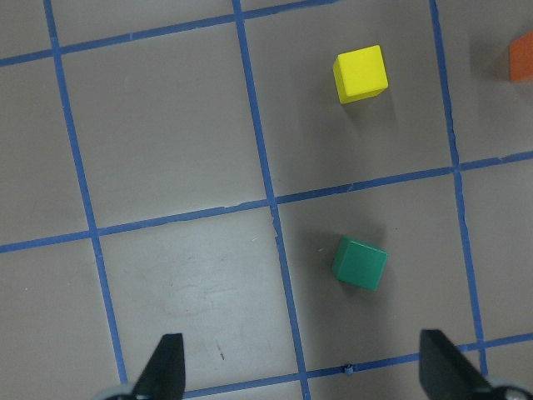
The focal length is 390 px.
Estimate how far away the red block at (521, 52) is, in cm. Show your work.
Real span ≈ 5.2 cm
Edges: (521, 37), (521, 81)
Span in pixels = 81 − 37 = 44 px
Distance = focal length × real span / span in pixels = 390 × 5.2 / 44 = 46.1 cm
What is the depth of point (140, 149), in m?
0.502
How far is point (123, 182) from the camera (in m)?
0.505
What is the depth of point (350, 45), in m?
0.490
